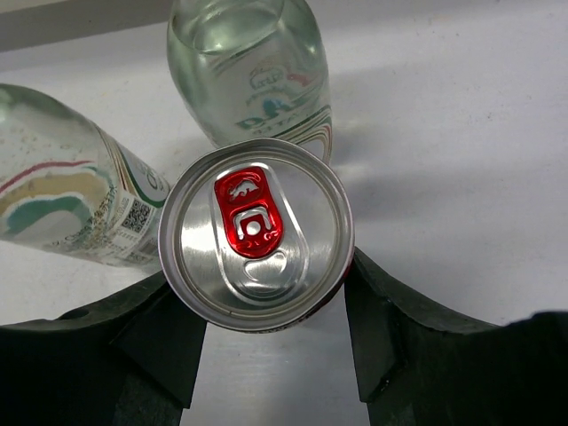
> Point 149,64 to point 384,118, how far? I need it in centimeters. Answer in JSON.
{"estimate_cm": 19.7}
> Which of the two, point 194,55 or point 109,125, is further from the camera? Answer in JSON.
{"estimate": "point 109,125"}
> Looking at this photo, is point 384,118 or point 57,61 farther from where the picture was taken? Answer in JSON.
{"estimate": "point 57,61"}
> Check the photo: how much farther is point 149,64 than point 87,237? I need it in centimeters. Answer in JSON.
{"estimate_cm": 13.1}
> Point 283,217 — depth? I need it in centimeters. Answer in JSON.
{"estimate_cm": 9.1}
